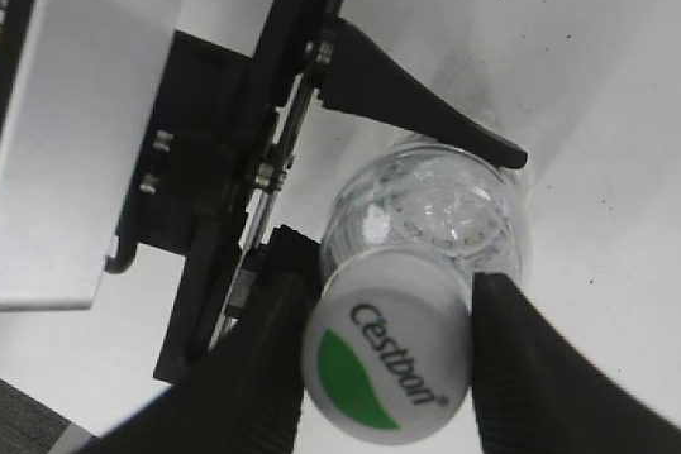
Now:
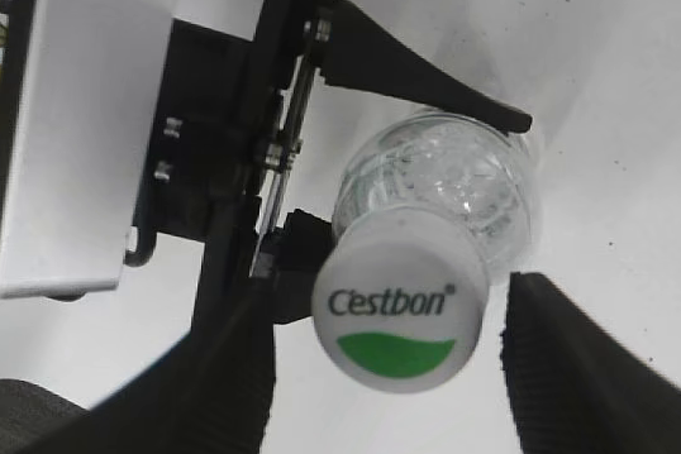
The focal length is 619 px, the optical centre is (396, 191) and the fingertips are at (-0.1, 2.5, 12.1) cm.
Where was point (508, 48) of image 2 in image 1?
[506, 78]
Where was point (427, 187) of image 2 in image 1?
[415, 211]
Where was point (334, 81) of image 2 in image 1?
[332, 105]
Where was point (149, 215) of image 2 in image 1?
[132, 225]
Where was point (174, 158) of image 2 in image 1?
[161, 172]
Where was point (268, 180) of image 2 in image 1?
[256, 196]
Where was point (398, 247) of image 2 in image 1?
[386, 292]
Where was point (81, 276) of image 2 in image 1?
[56, 294]
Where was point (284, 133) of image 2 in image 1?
[276, 152]
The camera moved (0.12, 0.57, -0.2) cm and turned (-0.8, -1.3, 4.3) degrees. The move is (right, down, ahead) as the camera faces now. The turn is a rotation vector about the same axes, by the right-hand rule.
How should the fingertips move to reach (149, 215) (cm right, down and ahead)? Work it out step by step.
Same point in image 1: (132, 225)
Lens distortion: small
With the camera's turn undone = (132, 225) rotated by (0.8, 1.3, -4.3) degrees = (152, 235)
Disparity in y = 235 - 215 = 20 px
Pixels from centre = 235 - 191 = 44 px
Depth = (focal length · move down - pixels from centre · move ahead) / disparity = (619 · 0.57 - 44 · (-0.2)) / 20 = (352.83 - (-8.8)) / 20 = 361.63 / 20 = 18.1 cm
Right of the camera = (x - centre x) · depth / focal length = (149 - 396) · 18.1 / 619 = -7.2 cm
Down from the camera = (y - centre y) · depth / focal length = (215 - 191) · 18.1 / 619 = 0.7 cm
From the fingertips = (right, down, depth) - fingertips = (-7.2, 0.7, 18.1) - (-0.1, 2.5, 12.1) = (-7.1, -1.8, 6.0) cm
Between the fingers? no
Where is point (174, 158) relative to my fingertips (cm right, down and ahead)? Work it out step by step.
Same point in image 1: (161, 172)
Lens distortion: small
With the camera's turn undone = (161, 172) rotated by (0.8, 1.3, -4.3) degrees = (176, 181)
Disparity in y = 181 - 158 = 23 px
Pixels from centre = 181 - 191 = -10 px
Depth = (focal length · move down - pixels from centre · move ahead) / disparity = (619 · 0.57 - (-10) · (-0.2)) / 23 = (352.83 - 2) / 23 = 350.83 / 23 = 15.3 cm
Right of the camera = (x - centre x) · depth / focal length = (174 - 396) · 15.3 / 619 = -5.5 cm
Down from the camera = (y - centre y) · depth / focal length = (158 - 191) · 15.3 / 619 = -0.8 cm
From the fingertips = (right, down, depth) - fingertips = (-5.5, -0.8, 15.3) - (-0.1, 2.5, 12.1) = (-5.4, -3.3, 3.2) cm
Between the fingers? no
